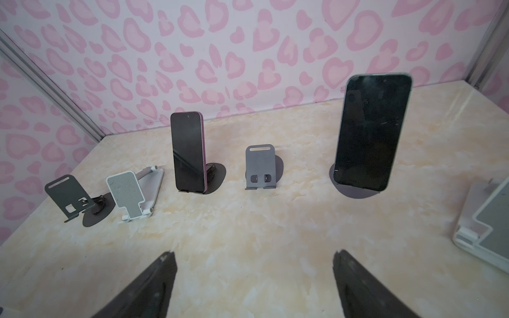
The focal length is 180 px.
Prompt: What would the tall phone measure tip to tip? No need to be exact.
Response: Estimated 7 inches.

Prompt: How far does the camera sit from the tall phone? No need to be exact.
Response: Its depth is about 9 inches.

